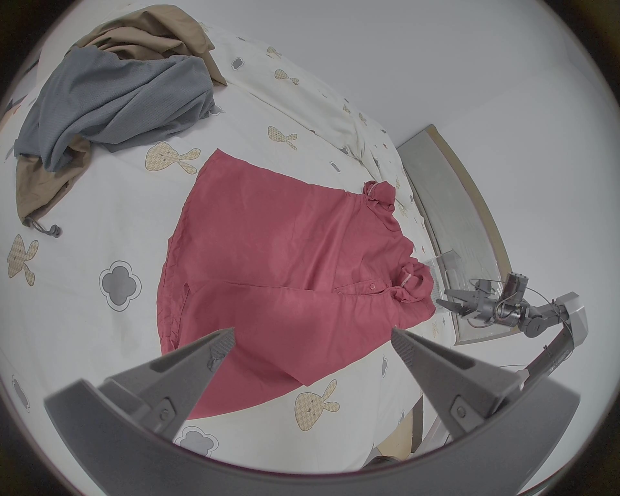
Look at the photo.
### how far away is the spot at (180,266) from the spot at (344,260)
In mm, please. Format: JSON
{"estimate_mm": 253}

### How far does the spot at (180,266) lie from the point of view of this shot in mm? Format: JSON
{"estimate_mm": 150}

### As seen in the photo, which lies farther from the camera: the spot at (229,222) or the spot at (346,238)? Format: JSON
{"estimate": "spot at (346,238)"}

